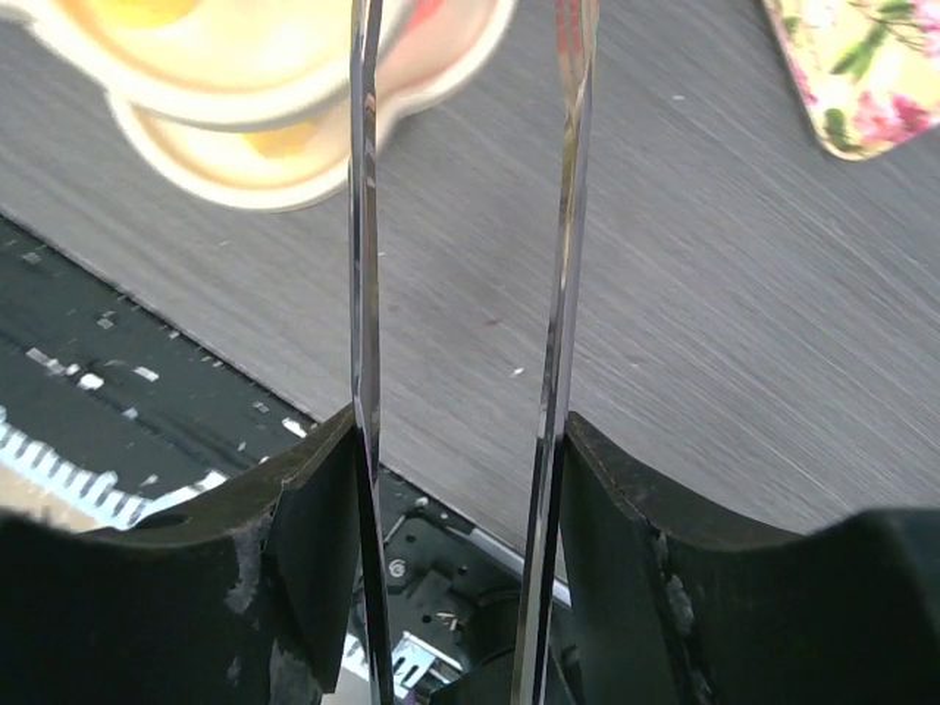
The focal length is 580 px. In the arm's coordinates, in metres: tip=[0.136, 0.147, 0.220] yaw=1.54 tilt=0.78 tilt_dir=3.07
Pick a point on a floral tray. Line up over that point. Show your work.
Floral tray: pixel (862, 58)
Where the gripper would land: (455, 348)
Error right in the picture: about 0.247 m
Error up in the picture: about 0.178 m
Picture right, in the arm's axes = (cos(yaw), sin(yaw)) = (cos(1.54), sin(1.54)) = (0.031, 1.000)
Picture up, in the arm's axes = (-sin(yaw), cos(yaw)) = (-1.000, 0.031)
Move = error right * picture right + error up * picture up = 0.247 * (0.031, 1.000) + 0.178 * (-1.000, 0.031) = (-0.170, 0.253) m
Goal = tip + move = (0.136, 0.147) + (-0.170, 0.253) = (-0.034, 0.400) m
Distance to move = sqrt((-0.170)^2 + 0.253^2) = 0.305 m
Lined up before the move (within 0.02 m)? 0.305 >= 0.02, so no
